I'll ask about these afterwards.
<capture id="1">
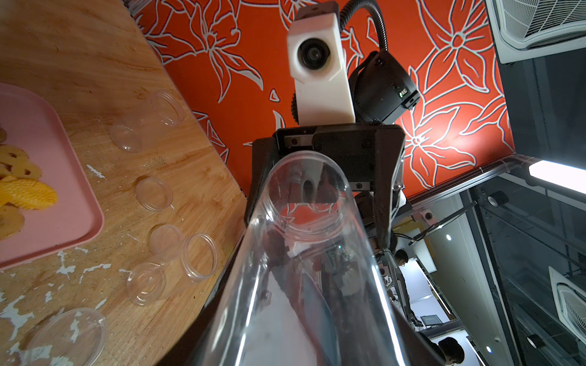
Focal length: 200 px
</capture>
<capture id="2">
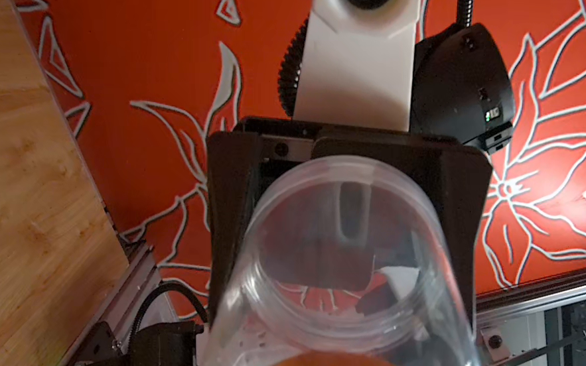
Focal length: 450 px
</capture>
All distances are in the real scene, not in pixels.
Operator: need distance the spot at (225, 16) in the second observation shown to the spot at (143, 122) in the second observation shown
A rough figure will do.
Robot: About 20cm.
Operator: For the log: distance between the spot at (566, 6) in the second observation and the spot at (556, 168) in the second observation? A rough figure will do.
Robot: ~24cm
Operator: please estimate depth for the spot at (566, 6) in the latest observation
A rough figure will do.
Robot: The spot at (566, 6) in the latest observation sits about 69cm away.
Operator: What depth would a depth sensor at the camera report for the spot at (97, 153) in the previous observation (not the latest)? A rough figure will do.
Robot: Depth: 35cm.
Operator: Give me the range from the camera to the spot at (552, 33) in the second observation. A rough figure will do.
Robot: Roughly 70cm.
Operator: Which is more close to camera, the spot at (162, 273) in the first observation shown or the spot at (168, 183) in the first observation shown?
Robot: The spot at (162, 273) in the first observation shown is nearer the lens.
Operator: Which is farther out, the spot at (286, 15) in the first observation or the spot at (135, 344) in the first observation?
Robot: The spot at (286, 15) in the first observation, by depth.
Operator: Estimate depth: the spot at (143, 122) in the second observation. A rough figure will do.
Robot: Roughly 75cm.
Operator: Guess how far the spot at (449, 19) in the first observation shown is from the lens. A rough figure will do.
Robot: Its depth is about 62cm.
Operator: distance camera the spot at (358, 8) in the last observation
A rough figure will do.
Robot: Maybe 17cm.
